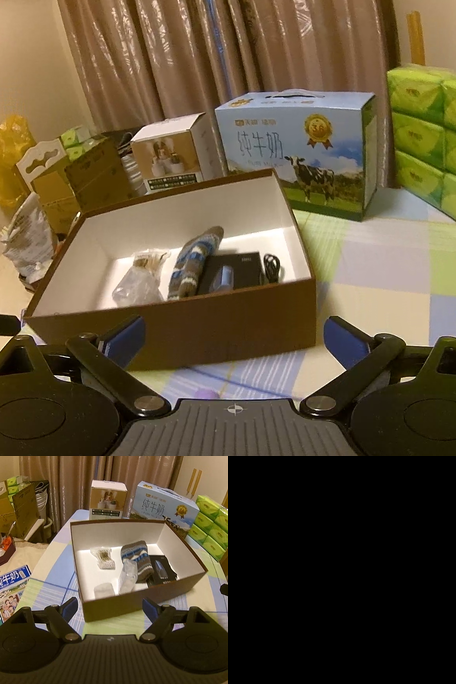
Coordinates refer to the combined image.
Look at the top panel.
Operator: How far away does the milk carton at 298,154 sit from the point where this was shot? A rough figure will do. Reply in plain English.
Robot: The milk carton at 298,154 sits 47 cm from the camera.
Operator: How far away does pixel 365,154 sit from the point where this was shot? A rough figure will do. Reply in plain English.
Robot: Pixel 365,154 sits 40 cm from the camera.
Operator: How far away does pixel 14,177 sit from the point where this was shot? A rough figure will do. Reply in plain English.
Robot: Pixel 14,177 sits 119 cm from the camera.
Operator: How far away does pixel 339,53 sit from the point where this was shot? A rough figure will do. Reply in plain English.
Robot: Pixel 339,53 sits 107 cm from the camera.
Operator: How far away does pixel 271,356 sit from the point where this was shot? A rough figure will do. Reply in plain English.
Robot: Pixel 271,356 sits 31 cm from the camera.
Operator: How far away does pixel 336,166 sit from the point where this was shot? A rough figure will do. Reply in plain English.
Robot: Pixel 336,166 sits 44 cm from the camera.
